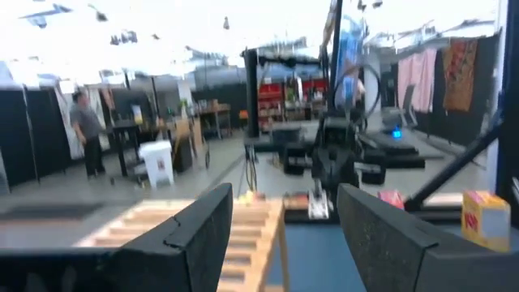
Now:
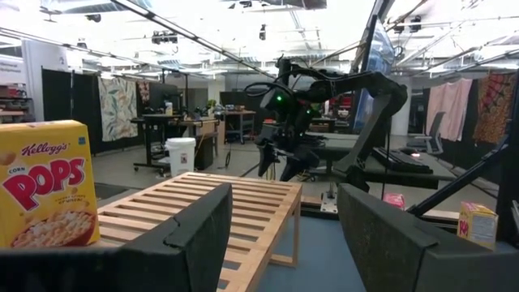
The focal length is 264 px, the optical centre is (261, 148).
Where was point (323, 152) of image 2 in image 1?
[304, 144]
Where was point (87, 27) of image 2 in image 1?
[34, 35]
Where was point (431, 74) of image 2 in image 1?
[397, 49]
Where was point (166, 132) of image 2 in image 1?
[139, 139]
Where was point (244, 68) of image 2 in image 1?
[212, 65]
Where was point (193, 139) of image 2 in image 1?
[168, 144]
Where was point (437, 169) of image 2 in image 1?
[419, 146]
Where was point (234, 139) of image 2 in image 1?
[212, 135]
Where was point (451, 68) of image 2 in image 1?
[414, 42]
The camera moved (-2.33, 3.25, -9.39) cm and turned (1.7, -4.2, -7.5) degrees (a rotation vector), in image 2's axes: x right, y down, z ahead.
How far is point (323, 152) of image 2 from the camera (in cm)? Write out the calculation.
In image 1: (304, 144)
Lens distortion: small
Corrected for the turn = (304, 144) rotated by (-1.7, 4.2, 7.5) degrees = (324, 159)
Shift in y = 159 - 152 = 7 px, too small to triangulate
Depth by eye: about 117.1 cm
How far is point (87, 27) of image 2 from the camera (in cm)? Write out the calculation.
In image 1: (34, 35)
Lens distortion: small
Corrected for the turn = (34, 35) rotated by (-1.7, 4.2, 7.5) degrees = (83, 25)
Shift in x = 83 - 87 = -4 px, too small to triangulate
Depth by eye: about 507.6 cm
